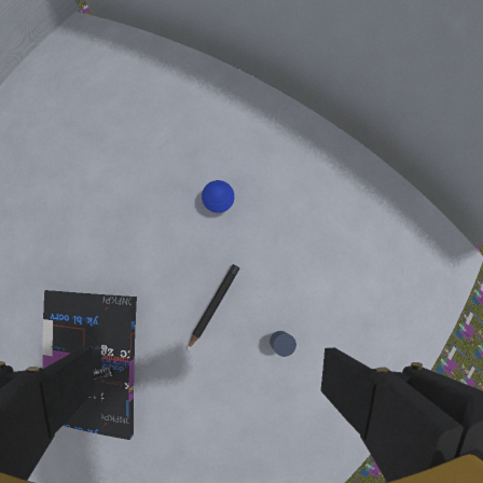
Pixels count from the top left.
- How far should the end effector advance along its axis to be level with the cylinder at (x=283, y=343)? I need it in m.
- Around 0.19 m to go.
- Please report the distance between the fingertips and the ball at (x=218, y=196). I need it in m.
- The ball at (x=218, y=196) is 0.25 m away.
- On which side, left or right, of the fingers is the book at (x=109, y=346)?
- I'm going with left.
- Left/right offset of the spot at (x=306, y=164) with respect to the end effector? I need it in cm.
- Roughly 13 cm right for the spot at (x=306, y=164).
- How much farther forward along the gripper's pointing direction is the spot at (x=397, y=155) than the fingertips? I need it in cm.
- Estimated 26 cm.
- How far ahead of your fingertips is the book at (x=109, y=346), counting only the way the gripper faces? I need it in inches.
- The book at (x=109, y=346) is 9 in ahead.
